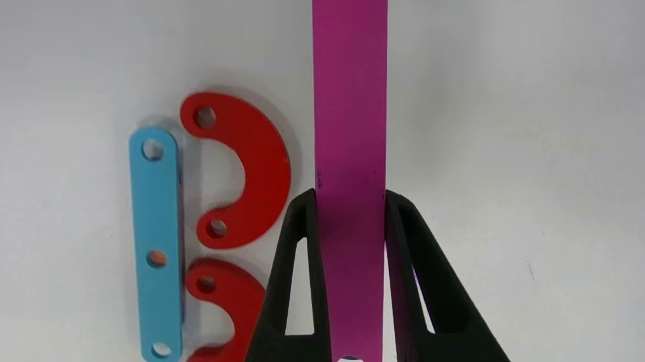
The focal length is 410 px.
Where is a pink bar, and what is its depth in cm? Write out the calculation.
Location: (351, 123)
Edges: (316, 194), (385, 194)
Apparent size = 385 - 316 = 69 px
Actual size ≈ 2.1 cm
Distance = focal length · actual size / apparent size = 410 · 2.1 / 69 = 12.5 cm
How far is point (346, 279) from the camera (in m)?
0.131
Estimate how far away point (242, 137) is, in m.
0.178
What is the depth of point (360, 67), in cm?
11.3
